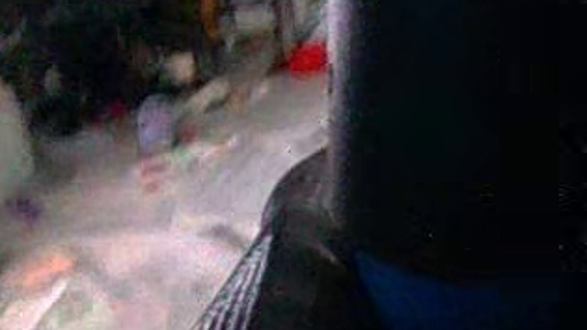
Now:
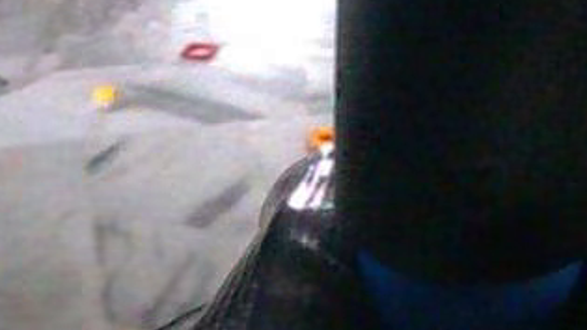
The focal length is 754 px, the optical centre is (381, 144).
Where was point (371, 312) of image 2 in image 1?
on the gripper
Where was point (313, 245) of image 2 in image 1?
on the gripper
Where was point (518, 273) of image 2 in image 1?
on the gripper
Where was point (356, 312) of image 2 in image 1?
on the gripper
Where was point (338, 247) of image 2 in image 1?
on the gripper
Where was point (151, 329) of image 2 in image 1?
out of view
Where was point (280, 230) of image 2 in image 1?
on the gripper
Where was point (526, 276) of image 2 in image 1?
on the gripper
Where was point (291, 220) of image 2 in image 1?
on the gripper
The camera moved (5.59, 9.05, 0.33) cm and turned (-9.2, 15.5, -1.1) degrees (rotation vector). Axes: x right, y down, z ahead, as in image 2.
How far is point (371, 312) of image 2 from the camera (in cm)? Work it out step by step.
Same point in image 1: it moves with the camera, so can't triangulate
Depth by eye ≈ 6.5 cm
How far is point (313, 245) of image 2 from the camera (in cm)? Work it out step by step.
Same point in image 1: it moves with the camera, so can't triangulate
Depth by eye ≈ 6.6 cm
